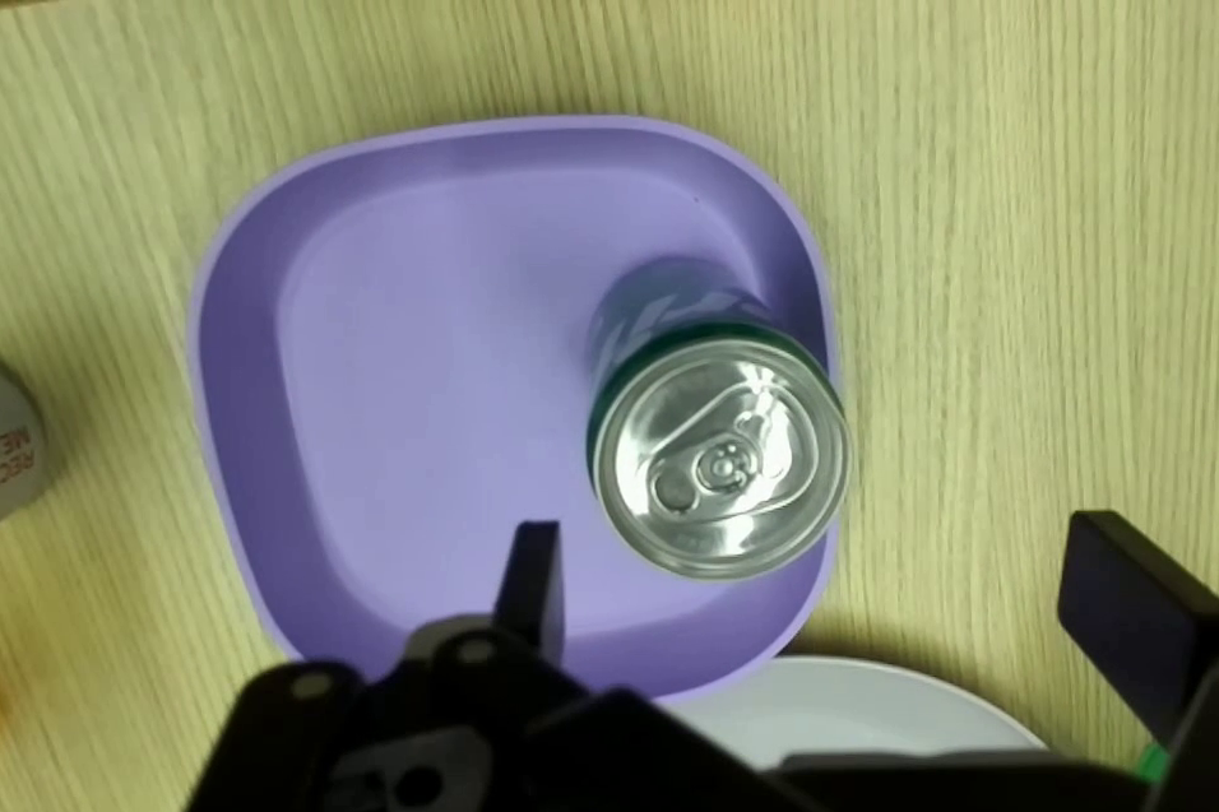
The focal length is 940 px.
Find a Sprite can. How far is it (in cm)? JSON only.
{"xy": [717, 441], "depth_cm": 18.9}
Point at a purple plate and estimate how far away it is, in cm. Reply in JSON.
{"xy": [417, 259], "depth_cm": 28.2}
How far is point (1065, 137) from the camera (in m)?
0.28
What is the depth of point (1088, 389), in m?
0.30
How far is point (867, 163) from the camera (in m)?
0.28
